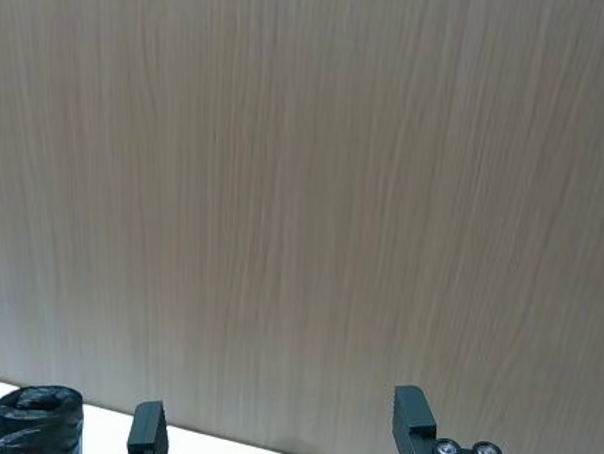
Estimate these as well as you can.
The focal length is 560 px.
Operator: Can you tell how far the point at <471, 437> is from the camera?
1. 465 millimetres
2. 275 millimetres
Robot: 1
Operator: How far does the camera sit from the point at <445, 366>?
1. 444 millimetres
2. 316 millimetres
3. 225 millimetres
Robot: 1
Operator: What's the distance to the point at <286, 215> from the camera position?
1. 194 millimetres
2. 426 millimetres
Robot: 2
